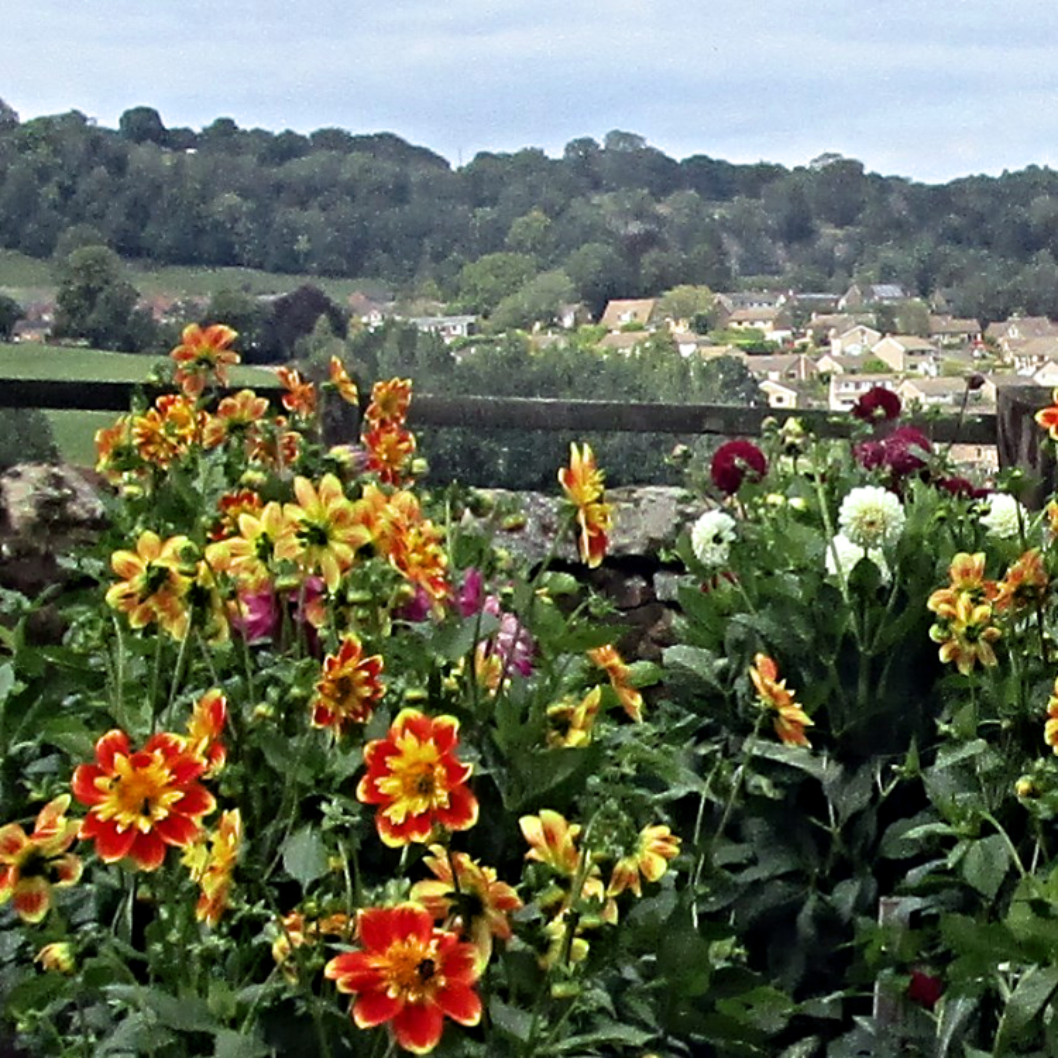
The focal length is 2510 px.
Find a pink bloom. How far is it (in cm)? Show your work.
Location: (511, 641)
Edge pixels: (490, 596), (528, 675)
Apparent span = sqrt((528 - 490)^2 + (675 - 596)^2) = 88 px
True span ≈ 7.5 cm
Distance = focal length * true span / apparent span = 2510 * 7.5 / 88 = 213.9 cm
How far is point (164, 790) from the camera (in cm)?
168.9
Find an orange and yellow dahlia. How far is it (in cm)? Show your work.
Location: (141, 799)
Edge pixels: (81, 837), (201, 759)
Apparent span = sqrt((201 - 81)^2 + (837 - 759)^2) = 143 px
True span ≈ 9.6 cm
Distance = focal length * true span / apparent span = 2510 * 9.6 / 143 = 168.5 cm
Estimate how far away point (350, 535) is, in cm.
186.3
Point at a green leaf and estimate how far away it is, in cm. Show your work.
Location: (168, 1007)
Edge pixels: (107, 986), (217, 1026)
Apparent span = sqrt((217 - 107)^2 + (1026 - 986)^2) = 117 px
True span ≈ 8.4 cm
Distance = focal length * true span / apparent span = 2510 * 8.4 / 117 = 180.2 cm
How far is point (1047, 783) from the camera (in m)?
2.110
